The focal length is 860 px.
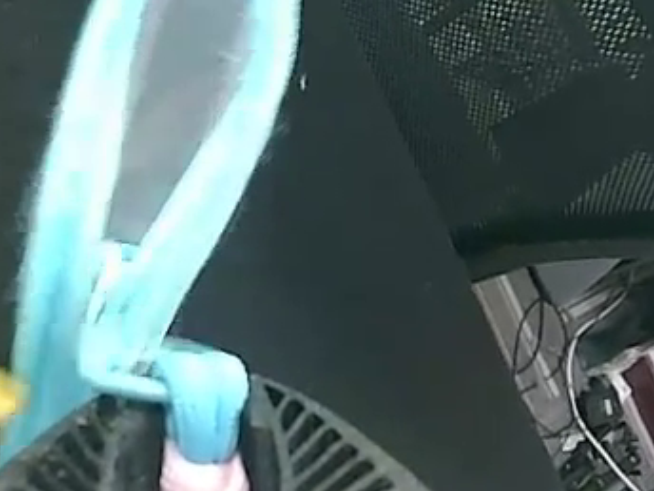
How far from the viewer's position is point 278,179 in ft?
1.467

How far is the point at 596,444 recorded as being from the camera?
138.9 centimetres

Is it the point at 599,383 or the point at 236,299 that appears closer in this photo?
the point at 236,299

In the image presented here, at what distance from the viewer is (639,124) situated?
0.474m

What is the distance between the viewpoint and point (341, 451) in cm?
11.3

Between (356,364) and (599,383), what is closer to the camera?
(356,364)

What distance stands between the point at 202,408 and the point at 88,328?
28mm

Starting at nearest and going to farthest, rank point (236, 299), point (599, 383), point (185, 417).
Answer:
point (185, 417)
point (236, 299)
point (599, 383)

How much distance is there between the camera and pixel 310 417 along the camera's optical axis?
0.122 metres

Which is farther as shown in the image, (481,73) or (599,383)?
(599,383)

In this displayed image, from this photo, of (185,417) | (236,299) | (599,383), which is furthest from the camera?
(599,383)

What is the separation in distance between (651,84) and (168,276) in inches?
14.86

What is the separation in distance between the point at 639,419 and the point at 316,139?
3.899 ft

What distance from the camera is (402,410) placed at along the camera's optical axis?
17.66 inches

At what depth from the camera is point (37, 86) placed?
1.241ft

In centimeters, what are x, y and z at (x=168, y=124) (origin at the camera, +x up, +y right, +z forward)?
(2.2, -2.9, 15.6)

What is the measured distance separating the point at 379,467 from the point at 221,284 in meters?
0.301

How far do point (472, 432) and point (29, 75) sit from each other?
11.50 inches

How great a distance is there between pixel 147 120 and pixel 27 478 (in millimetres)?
74

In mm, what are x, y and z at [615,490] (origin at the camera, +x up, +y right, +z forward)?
(-377, 442, 1366)

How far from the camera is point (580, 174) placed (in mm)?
515

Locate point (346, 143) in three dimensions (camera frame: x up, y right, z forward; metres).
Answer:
(0.057, 0.011, 0.487)

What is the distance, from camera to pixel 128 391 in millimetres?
124
